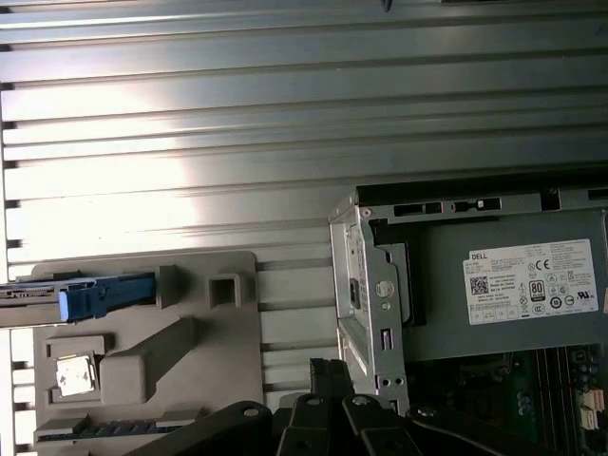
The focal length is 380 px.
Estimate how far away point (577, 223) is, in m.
0.220
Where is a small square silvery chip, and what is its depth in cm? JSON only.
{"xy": [76, 373], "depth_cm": 34.7}
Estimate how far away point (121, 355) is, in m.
0.229
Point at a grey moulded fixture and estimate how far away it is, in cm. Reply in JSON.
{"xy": [142, 351], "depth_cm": 23.6}
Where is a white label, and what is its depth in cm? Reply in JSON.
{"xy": [529, 277], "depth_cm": 21.8}
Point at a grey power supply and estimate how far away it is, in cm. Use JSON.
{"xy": [513, 286], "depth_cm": 21.8}
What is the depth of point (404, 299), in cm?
20.4
